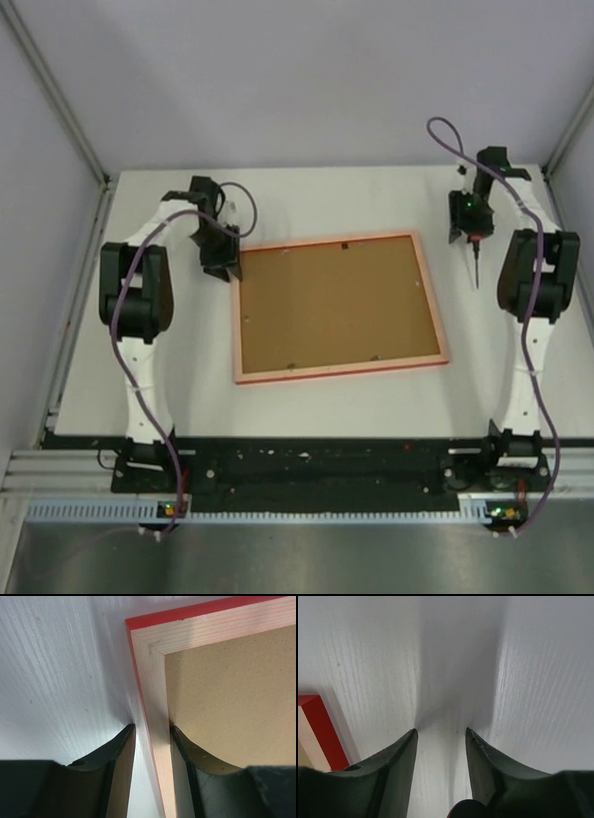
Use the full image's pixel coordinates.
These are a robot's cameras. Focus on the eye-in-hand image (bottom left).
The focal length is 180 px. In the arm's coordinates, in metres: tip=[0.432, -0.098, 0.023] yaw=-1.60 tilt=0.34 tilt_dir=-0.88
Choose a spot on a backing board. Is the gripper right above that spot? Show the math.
Backing board: at (231, 688)
Going straight down, the gripper lands at: (151, 730)
Offset right in the picture ≈ 0.059 m
Offset up in the picture ≈ 0.035 m
Picture right, in the arm's axes = (cos(yaw), sin(yaw)) = (cos(-1.60), sin(-1.60)) = (-0.029, -1.000)
Picture up, in the arm's axes = (-sin(yaw), cos(yaw)) = (1.000, -0.029)
Move = offset right × picture right + offset up × picture up = 0.059 × (-0.029, -1.000) + 0.035 × (1.000, -0.029) = (0.033, -0.060) m
New position = tip + move = (0.432, -0.098) + (0.033, -0.060) = (0.465, -0.158) m
Length of the move = √(0.033² + (-0.060)²) = 0.068 m
Lined up (within 0.02 m)? 0.068 ≥ 0.02, so no
